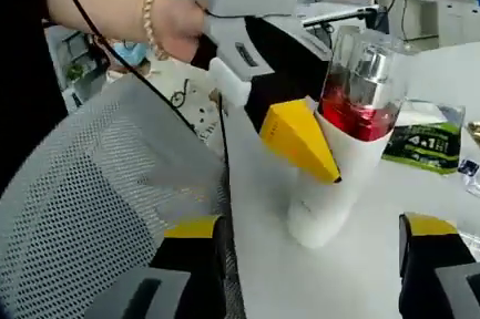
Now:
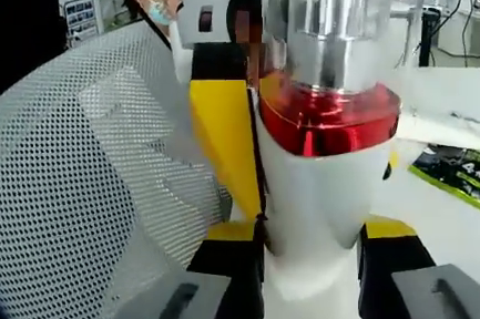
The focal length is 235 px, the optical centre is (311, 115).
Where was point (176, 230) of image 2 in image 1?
hidden
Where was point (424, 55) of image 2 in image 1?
hidden
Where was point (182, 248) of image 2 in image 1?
hidden
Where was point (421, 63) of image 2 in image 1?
hidden
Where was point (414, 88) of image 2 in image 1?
hidden
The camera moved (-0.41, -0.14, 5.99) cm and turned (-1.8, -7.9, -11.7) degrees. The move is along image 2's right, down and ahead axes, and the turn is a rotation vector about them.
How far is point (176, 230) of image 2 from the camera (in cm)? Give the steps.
In image 1: hidden, so can't triangulate
Depth by eye: about 15.2 cm
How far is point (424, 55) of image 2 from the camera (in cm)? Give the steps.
In image 1: hidden, so can't triangulate
Depth by eye: about 69.8 cm
